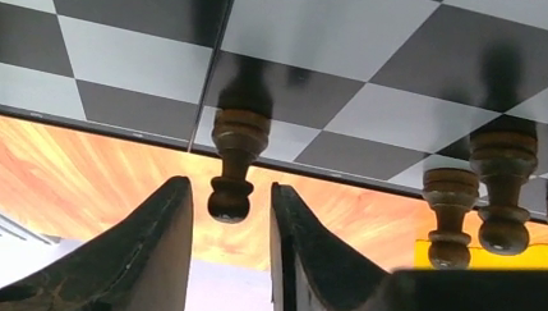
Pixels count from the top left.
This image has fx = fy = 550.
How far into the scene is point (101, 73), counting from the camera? 13.0cm
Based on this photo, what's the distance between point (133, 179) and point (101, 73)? 17.4cm
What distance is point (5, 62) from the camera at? 13.1cm
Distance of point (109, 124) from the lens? 16.5cm
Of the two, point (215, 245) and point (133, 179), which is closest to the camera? point (133, 179)
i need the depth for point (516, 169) 12.9cm
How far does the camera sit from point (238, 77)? 12.2cm
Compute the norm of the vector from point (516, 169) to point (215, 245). 37.5cm
